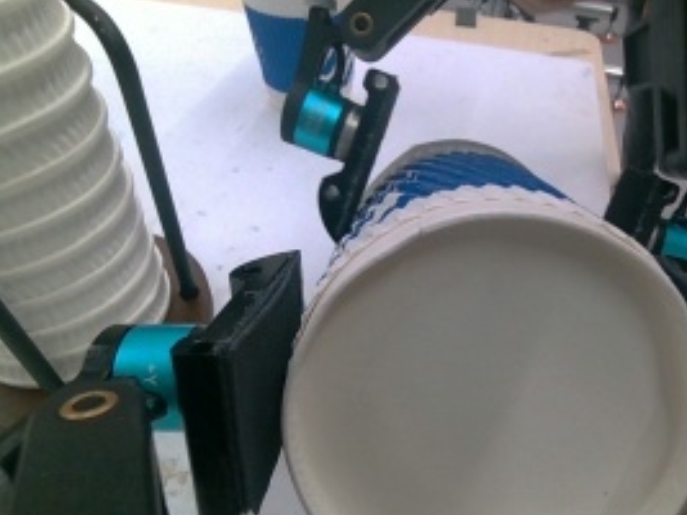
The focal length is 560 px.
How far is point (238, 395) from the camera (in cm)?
7.5
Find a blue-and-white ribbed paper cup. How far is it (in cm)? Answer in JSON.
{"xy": [495, 426], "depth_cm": 8.3}
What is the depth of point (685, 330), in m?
0.08
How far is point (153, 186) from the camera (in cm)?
20.3
